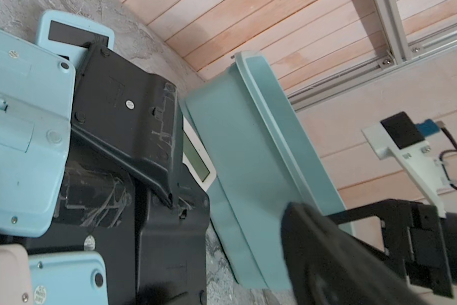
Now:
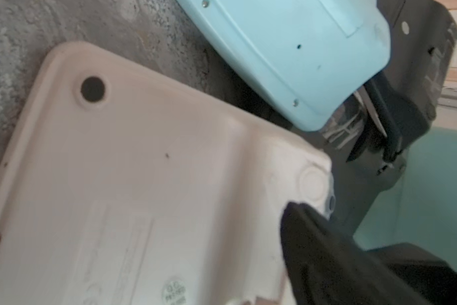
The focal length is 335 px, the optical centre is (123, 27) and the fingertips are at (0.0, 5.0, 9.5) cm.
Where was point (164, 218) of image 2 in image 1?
out of view
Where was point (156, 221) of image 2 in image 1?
out of view
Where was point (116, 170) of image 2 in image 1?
out of view
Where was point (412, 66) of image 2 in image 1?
[140, 130]
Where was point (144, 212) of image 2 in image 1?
out of view
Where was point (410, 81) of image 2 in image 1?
[141, 143]
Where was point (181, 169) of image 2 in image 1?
out of view
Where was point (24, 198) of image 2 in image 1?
out of view
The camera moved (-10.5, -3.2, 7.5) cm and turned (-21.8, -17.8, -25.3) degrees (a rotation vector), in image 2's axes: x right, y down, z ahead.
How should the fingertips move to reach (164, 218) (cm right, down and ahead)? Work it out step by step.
In image 1: out of view, so can't triangulate
Depth by eye ≈ 11.0 cm
Right of the camera ≈ 1.3 cm
Down from the camera ≈ 5.9 cm
From the fingertips = (right, down, depth) - fingertips = (1.3, 5.9, 11.0) - (0.0, 5.0, 9.5) = (1.3, 0.9, 1.5) cm
Would closing now pinch that exact spot? maybe
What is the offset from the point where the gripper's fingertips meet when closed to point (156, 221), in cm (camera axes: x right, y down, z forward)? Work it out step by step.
In image 1: out of view, so can't triangulate
Depth by eye ≈ 10.9 cm
Right of the camera ≈ 1.1 cm
Down from the camera ≈ 5.9 cm
From the fingertips = (right, down, depth) - fingertips = (1.1, 5.9, 10.9) - (0.0, 5.0, 9.5) = (1.1, 0.9, 1.4) cm
Would closing now pinch that exact spot? maybe
